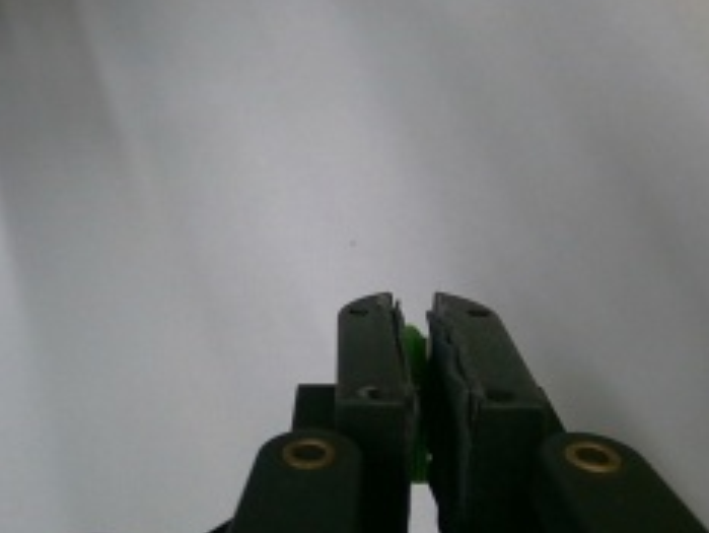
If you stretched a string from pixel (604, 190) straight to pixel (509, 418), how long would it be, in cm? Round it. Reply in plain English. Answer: It's about 12 centimetres.
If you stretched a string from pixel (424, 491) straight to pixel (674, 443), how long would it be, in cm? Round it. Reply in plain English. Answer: It's about 6 centimetres.
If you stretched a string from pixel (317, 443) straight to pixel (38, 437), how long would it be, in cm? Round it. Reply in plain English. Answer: It's about 13 centimetres.
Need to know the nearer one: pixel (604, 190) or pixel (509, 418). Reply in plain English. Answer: Closer: pixel (509, 418)
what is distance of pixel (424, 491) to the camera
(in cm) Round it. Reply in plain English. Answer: Approximately 14 centimetres.
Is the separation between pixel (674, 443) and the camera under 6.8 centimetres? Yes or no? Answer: no
